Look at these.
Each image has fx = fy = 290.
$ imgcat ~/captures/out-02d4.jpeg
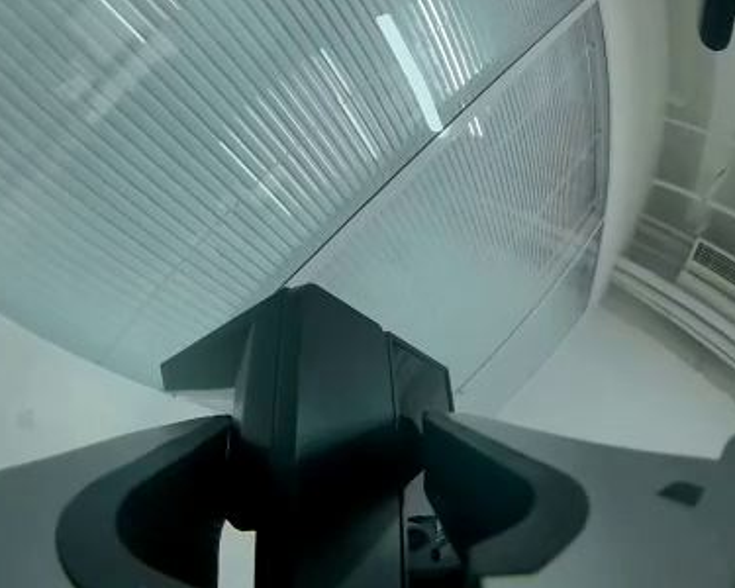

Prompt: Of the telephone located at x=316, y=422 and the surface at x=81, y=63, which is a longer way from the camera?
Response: I'd go with the surface at x=81, y=63.

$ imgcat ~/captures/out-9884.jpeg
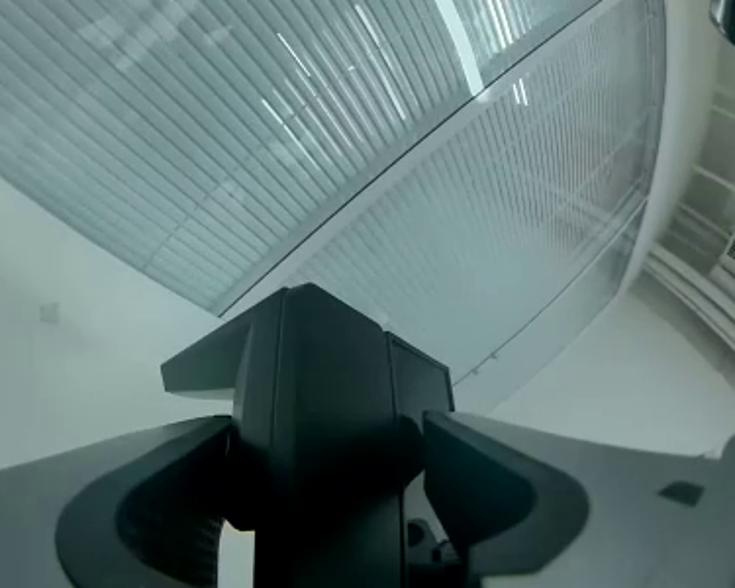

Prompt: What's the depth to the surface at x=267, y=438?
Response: Roughly 0.087 meters from the viewpoint.

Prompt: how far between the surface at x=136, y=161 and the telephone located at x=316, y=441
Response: roughly 0.430 meters

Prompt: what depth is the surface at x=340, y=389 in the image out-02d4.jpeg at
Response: I'd estimate 0.105 meters.

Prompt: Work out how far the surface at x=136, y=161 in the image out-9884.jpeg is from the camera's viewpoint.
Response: 0.305 meters.

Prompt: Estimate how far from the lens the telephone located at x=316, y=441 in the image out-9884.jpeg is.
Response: Close to 0.091 meters.

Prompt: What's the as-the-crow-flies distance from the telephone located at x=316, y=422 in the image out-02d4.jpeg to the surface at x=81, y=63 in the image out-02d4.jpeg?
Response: It comes to 0.478 meters.

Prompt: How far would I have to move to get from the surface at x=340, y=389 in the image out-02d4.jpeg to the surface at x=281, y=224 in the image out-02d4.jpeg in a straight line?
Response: About 0.447 meters apart.

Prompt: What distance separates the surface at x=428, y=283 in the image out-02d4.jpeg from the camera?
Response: The surface at x=428, y=283 in the image out-02d4.jpeg sits about 0.804 meters away.

